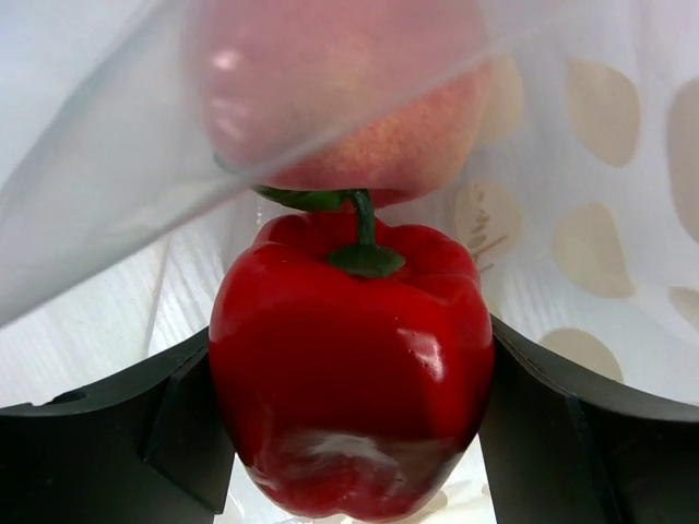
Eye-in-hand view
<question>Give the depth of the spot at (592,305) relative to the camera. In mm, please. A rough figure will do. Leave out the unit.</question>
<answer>160</answer>
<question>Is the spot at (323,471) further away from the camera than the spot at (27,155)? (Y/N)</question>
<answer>N.</answer>
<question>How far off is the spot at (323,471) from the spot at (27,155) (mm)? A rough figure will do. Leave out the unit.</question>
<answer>151</answer>
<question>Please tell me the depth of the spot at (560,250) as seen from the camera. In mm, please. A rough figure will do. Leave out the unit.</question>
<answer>155</answer>
